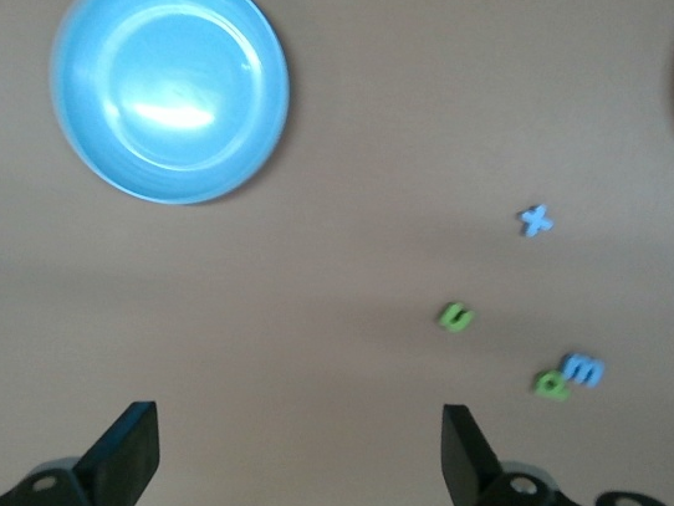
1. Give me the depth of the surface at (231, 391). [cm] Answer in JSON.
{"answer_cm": 47.5}
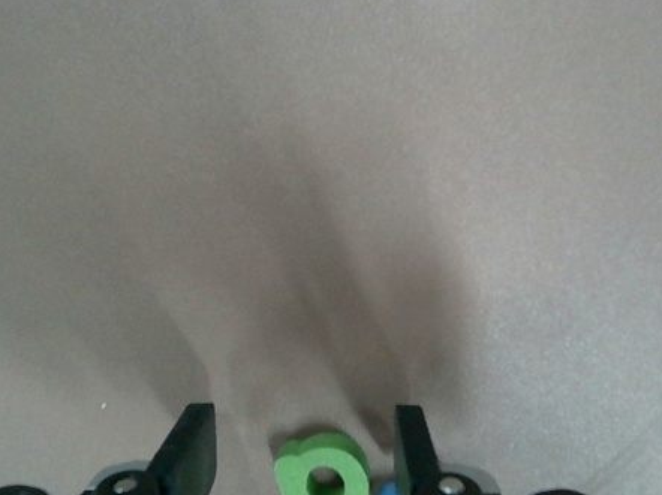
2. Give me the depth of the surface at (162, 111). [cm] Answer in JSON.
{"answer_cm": 14.7}
